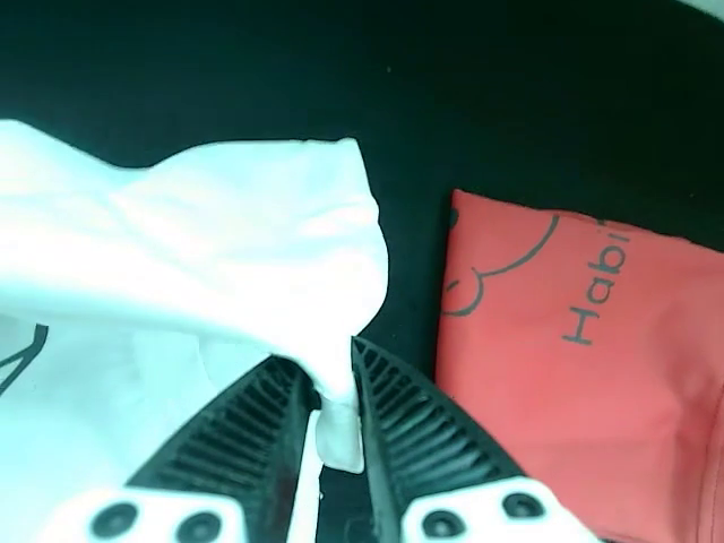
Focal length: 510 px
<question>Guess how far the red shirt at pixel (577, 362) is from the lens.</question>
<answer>approx. 23.7 cm</answer>
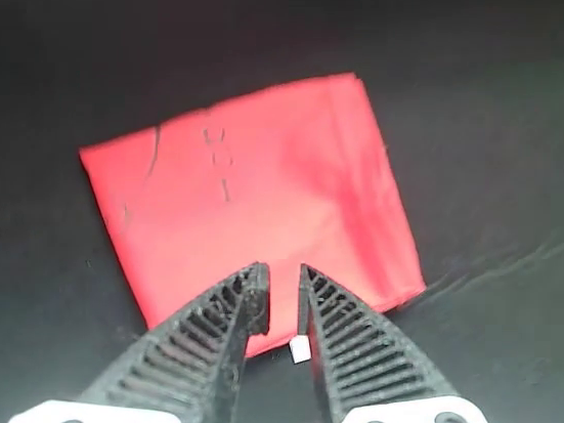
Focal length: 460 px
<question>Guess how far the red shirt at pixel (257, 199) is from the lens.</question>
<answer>approx. 27.3 cm</answer>
